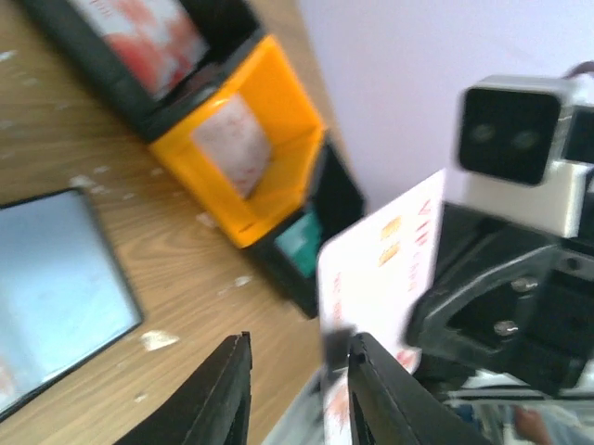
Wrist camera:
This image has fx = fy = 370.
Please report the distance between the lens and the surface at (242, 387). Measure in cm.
9.2
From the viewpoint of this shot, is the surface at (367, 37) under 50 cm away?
no
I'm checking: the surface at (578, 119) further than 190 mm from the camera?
no
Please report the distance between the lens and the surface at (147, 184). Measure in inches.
11.6
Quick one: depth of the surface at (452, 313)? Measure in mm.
127
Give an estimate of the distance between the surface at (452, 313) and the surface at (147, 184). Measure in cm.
25.1
